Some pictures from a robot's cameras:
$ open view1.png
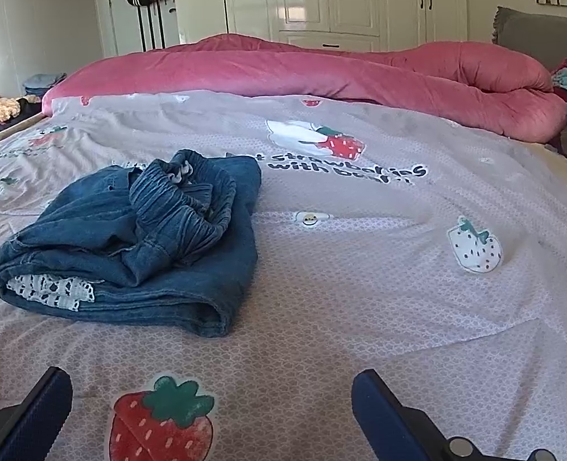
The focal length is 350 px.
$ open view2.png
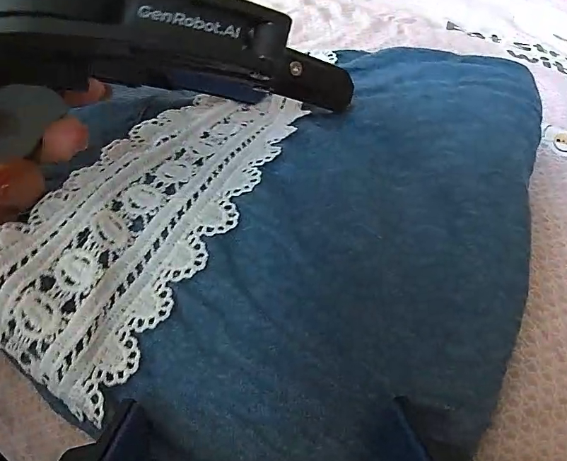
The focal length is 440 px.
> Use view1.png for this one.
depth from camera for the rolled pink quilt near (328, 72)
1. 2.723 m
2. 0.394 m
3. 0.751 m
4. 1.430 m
3
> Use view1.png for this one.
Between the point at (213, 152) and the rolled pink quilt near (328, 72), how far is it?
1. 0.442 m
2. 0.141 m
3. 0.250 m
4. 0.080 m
1
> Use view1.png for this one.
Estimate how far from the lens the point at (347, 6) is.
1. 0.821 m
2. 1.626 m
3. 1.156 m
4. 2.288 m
4
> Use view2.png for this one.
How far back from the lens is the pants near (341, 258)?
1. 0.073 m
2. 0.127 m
2
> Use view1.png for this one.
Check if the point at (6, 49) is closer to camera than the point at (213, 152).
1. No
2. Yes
1
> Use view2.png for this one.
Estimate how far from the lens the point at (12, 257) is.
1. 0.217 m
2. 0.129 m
2
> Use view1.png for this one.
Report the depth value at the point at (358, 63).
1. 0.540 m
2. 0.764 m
2
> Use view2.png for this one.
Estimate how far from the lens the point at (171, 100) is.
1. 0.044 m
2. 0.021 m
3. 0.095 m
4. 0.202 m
4
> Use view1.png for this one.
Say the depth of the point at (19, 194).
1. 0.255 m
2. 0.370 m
2
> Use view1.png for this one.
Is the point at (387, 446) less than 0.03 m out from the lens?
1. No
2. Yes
1
